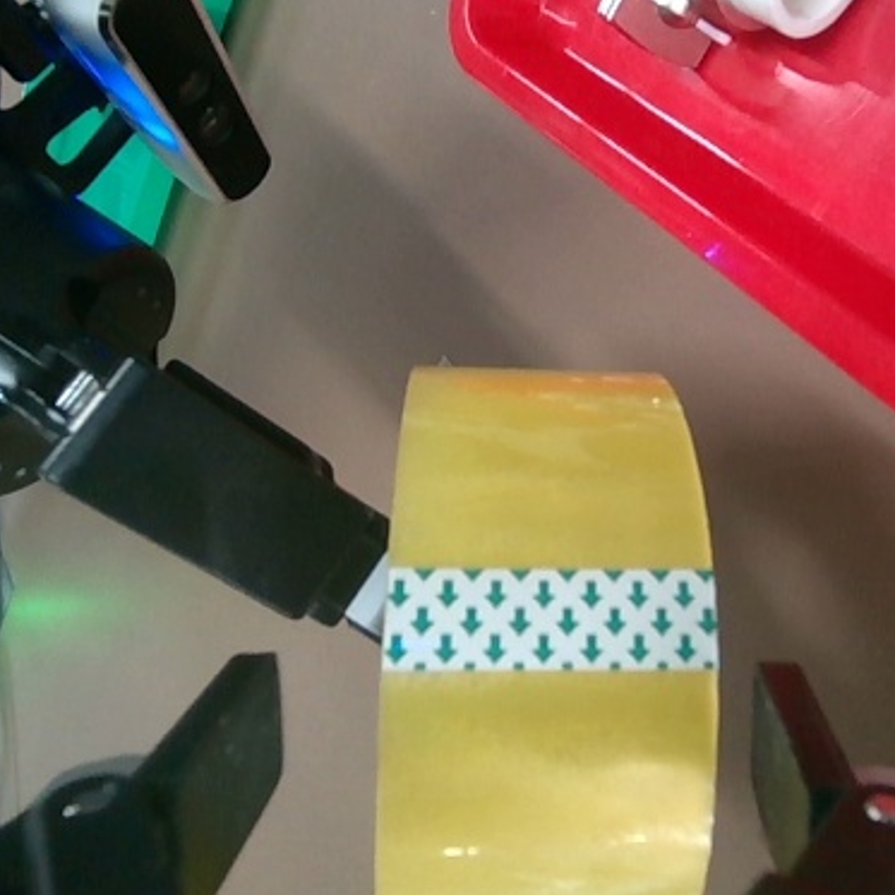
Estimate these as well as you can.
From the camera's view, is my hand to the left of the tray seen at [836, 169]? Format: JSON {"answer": true}
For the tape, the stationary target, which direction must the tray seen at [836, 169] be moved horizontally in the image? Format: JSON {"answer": "left"}
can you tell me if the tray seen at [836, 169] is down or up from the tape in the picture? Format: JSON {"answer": "up"}
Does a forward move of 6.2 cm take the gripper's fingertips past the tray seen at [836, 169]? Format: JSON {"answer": false}
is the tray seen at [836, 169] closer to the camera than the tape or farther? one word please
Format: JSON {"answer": "farther"}
